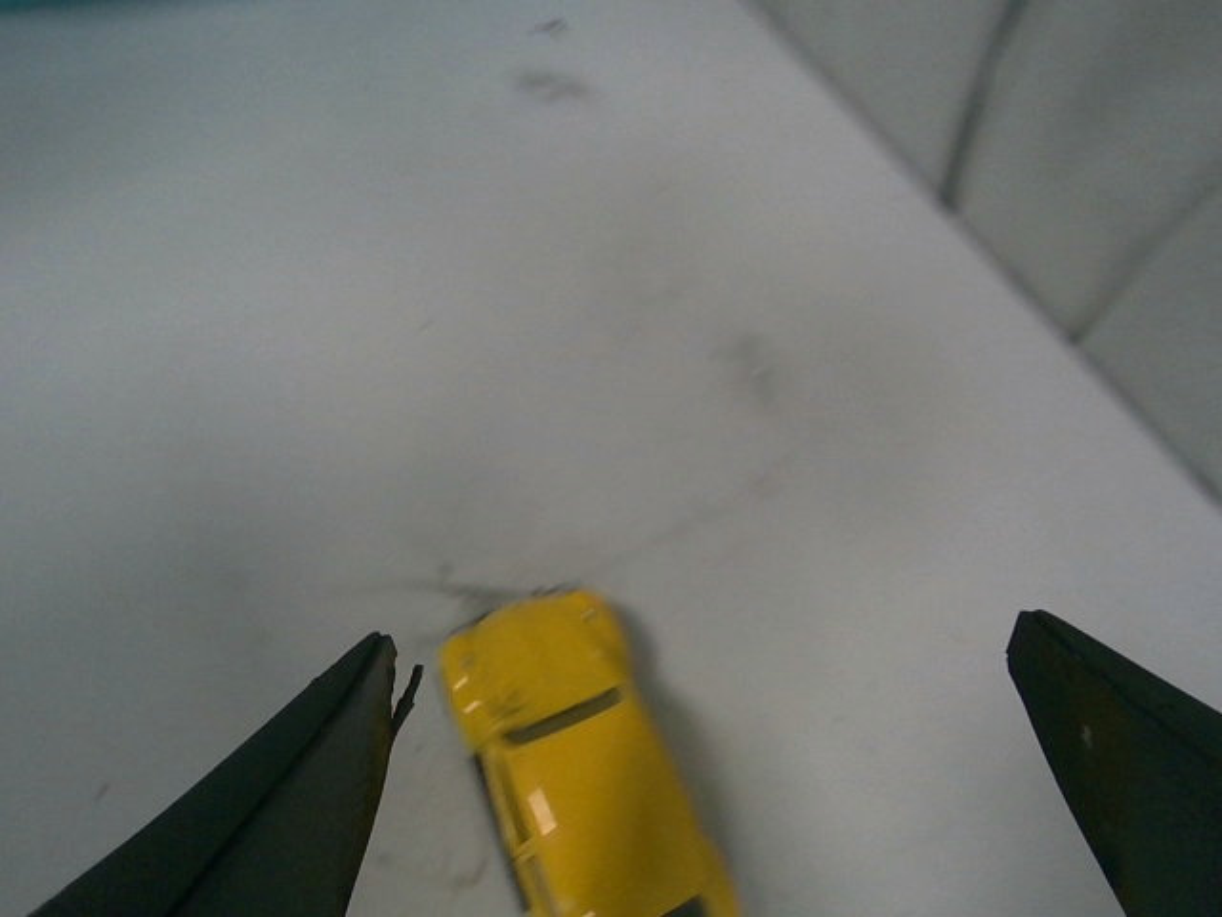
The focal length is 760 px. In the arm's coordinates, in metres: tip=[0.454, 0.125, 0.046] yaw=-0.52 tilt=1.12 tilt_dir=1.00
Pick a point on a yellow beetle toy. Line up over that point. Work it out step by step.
Yellow beetle toy: pixel (571, 765)
Where the gripper would land: (604, 772)
Error right in the picture ≈ -0.007 m
Error up in the picture ≈ 0.000 m
Picture right, in the arm's axes = (cos(yaw), sin(yaw)) = (cos(-0.52), sin(-0.52)) = (0.868, -0.497)
Picture up, in the arm's axes = (-sin(yaw), cos(yaw)) = (0.497, 0.868)
Move = error right × picture right + error up × picture up = -0.007 × (0.868, -0.497) + 0.000 × (0.497, 0.868) = (-0.006, 0.003) m
New position = tip + move = (0.454, 0.125) + (-0.006, 0.003) = (0.448, 0.128) m
Distance to move = √((-0.006)² + 0.003²) = 0.007 m
Lined up before moving (within 0.02 m)? 0.007 < 0.02, so yes
